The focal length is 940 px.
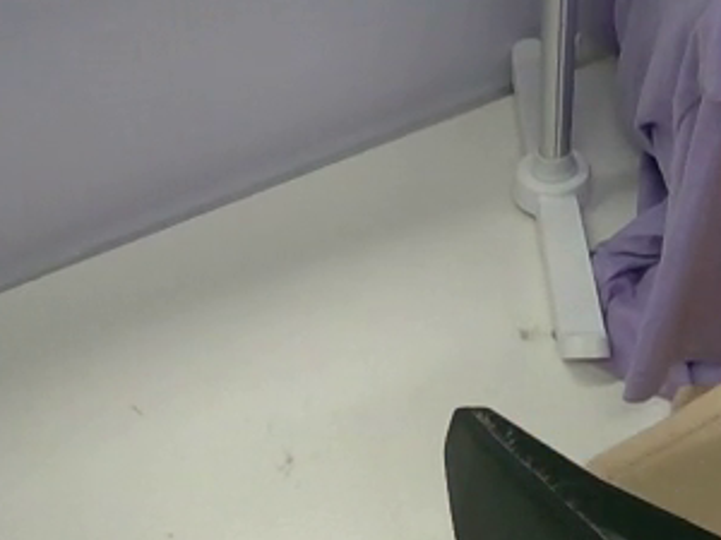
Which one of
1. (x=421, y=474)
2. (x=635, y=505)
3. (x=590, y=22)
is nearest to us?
(x=635, y=505)

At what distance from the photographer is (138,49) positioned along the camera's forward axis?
753mm

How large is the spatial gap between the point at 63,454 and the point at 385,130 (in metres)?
0.414

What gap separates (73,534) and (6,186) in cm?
31.9

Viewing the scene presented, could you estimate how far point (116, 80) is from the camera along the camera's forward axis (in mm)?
764

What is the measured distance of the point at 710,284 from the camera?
53.2 cm

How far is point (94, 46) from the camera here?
0.738m

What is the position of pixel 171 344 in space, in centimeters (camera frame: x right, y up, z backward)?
(-15.2, -6.0, -74.1)

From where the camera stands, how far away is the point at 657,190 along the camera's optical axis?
0.754 m

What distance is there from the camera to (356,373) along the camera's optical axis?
690mm

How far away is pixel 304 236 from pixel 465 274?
0.146 m

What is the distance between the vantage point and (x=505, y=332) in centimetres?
69.4

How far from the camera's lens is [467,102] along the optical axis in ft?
2.939

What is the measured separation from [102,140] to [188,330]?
0.186m

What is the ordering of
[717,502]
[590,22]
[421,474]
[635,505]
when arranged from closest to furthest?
1. [635,505]
2. [717,502]
3. [421,474]
4. [590,22]

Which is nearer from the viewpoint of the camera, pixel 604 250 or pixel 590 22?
pixel 604 250

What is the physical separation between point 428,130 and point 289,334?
253 mm

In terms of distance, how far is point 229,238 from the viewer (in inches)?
32.19

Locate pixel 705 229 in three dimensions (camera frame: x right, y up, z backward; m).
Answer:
(0.171, 0.020, -0.496)

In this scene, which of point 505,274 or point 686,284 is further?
point 505,274

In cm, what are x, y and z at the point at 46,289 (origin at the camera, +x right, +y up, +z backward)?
(-28.0, -1.7, -81.4)

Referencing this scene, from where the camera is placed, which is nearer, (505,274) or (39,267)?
(505,274)

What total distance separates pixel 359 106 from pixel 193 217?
18.1cm
